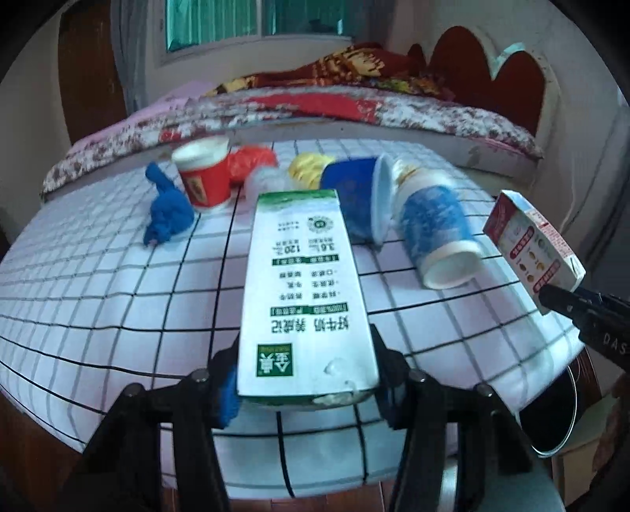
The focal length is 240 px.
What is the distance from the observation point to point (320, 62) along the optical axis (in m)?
1.222

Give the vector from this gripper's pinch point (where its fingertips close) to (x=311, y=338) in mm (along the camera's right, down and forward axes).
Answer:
(2, -8, -40)

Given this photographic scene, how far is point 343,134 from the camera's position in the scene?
0.510 m

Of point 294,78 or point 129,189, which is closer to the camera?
point 129,189

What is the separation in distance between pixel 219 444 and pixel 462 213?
0.781ft

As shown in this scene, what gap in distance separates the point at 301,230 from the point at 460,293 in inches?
5.89

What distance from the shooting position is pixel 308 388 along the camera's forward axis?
3.03 inches

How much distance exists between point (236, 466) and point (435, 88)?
1.652 m

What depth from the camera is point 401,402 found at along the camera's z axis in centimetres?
6.5

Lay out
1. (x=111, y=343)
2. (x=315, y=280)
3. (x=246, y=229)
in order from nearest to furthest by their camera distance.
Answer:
(x=315, y=280) → (x=111, y=343) → (x=246, y=229)

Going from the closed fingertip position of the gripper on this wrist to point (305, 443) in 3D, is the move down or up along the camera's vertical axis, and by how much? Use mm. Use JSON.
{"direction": "down", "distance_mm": 64}

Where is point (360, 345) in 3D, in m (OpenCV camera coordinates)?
(0.020, 0.029, 0.087)

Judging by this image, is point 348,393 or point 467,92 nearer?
point 348,393

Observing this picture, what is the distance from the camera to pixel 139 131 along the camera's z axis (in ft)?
1.443

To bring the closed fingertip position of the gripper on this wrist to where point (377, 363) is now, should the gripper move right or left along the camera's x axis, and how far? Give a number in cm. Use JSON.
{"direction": "right", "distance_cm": 2.6}

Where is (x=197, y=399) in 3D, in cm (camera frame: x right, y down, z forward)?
(-3.4, 4.1, 6.2)

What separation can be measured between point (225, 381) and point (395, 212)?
19.8cm

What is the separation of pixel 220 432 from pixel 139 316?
123mm

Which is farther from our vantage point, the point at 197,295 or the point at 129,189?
the point at 129,189

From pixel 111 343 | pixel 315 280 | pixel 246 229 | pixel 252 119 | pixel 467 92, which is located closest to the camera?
pixel 315 280

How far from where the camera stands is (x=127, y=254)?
0.225m

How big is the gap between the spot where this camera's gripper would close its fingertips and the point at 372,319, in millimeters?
60

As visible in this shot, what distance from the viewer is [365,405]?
12.3 centimetres

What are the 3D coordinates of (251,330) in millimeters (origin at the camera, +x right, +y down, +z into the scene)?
(-22, 25, 93)

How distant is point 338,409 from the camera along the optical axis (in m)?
0.123

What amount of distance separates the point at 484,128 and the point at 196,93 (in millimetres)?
1459

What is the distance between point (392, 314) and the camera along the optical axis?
6.64 inches
